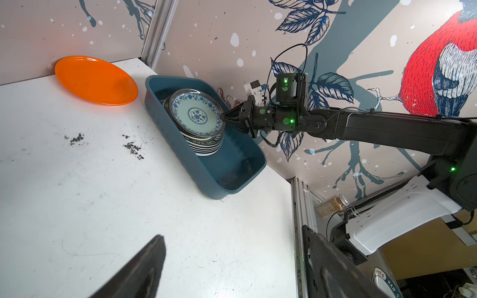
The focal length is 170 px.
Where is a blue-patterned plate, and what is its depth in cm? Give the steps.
Pixel: (196, 111)
Edges: (175, 92), (219, 133)
Size in pixels = sqrt((219 - 175)**2 + (133 - 92)**2) = 60 px
Actual size ~ 15.5 cm
Distance = focal length * actual size / size in pixels = 170 * 15.5 / 60 = 43.9 cm
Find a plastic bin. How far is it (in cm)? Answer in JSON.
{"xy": [222, 172], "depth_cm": 48.2}
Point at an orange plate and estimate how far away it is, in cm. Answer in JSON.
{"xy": [88, 76], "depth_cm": 39.1}
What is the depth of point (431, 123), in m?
0.269
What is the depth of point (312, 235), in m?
0.546
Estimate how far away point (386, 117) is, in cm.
29.9
